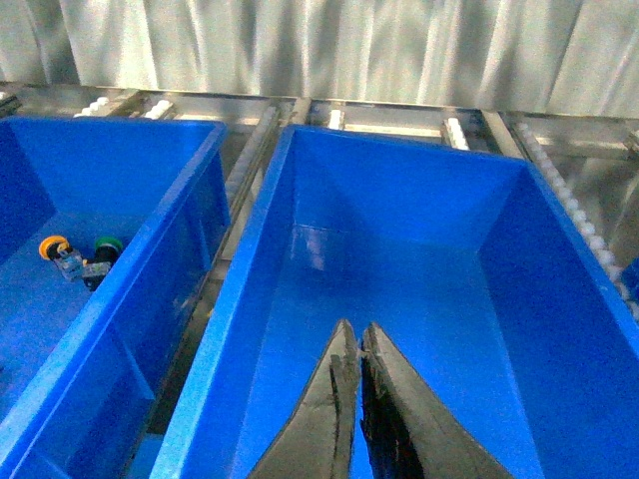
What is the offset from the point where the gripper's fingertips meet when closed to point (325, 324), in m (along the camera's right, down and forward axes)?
(0.000, 0.082, 0.413)

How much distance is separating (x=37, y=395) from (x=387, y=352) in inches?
9.73

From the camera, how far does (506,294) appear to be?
0.542 meters

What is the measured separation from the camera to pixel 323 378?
0.075m

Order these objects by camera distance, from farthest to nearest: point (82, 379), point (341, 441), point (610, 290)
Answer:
point (610, 290) > point (82, 379) > point (341, 441)

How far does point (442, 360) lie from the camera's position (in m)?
0.489

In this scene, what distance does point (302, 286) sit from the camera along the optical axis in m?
0.565

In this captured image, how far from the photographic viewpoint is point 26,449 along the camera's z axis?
0.729 feet

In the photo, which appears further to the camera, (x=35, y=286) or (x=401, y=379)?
(x=35, y=286)

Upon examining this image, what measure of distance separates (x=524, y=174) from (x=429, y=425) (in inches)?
23.13

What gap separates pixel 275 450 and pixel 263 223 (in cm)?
35.7

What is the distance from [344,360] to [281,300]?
46.7 centimetres

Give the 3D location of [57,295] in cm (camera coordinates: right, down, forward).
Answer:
(-34.7, 6.8, 52.4)

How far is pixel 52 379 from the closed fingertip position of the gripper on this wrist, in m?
0.233

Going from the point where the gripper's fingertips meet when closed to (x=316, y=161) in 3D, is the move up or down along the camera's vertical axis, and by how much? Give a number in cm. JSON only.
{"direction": "up", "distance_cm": 15.0}

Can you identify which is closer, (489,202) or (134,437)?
(134,437)

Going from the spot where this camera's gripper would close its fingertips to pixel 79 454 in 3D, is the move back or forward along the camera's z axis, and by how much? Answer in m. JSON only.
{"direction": "forward", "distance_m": 0.186}

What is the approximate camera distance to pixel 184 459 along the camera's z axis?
22.0 cm

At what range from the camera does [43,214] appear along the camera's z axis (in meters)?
0.640

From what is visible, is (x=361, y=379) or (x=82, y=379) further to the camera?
(x=82, y=379)

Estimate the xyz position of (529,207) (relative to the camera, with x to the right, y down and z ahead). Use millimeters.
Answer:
(284, -51, 534)

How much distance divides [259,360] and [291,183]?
10.32 inches

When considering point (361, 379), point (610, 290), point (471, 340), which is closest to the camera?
point (361, 379)

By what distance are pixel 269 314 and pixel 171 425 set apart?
27.7 centimetres

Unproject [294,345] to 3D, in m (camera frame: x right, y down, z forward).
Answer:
(-0.030, 0.122, 0.483)

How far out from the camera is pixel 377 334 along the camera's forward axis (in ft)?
0.289

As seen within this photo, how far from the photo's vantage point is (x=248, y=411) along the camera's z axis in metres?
0.406
